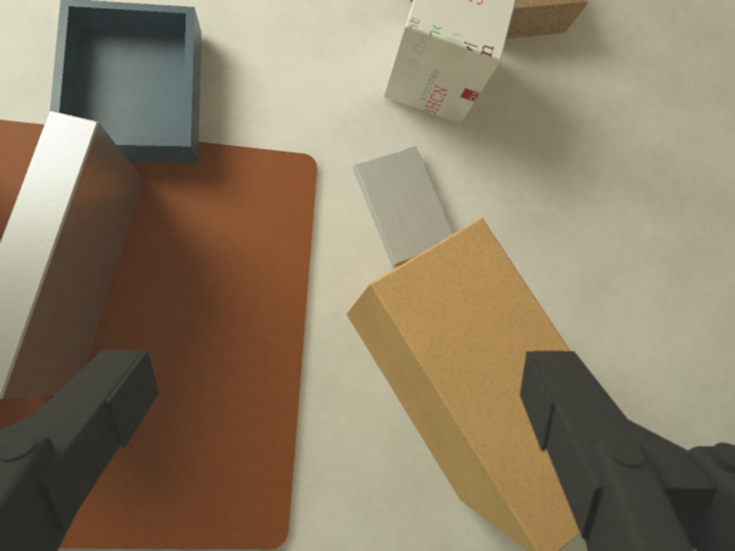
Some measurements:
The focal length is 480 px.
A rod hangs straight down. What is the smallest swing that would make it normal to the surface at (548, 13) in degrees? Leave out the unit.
90
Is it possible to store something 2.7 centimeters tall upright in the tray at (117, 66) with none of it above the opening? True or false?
false
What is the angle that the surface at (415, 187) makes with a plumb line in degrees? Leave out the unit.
90
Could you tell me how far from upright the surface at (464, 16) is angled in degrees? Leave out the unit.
90
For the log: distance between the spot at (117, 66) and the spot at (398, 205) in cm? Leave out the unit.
18.5
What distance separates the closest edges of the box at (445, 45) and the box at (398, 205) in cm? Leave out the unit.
3.0
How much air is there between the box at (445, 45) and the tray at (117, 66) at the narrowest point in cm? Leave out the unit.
11.4
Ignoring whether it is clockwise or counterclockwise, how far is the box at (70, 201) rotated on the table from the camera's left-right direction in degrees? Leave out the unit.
80
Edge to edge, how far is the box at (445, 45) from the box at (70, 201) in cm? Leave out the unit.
15.6
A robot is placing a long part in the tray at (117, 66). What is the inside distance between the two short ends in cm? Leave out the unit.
7.9
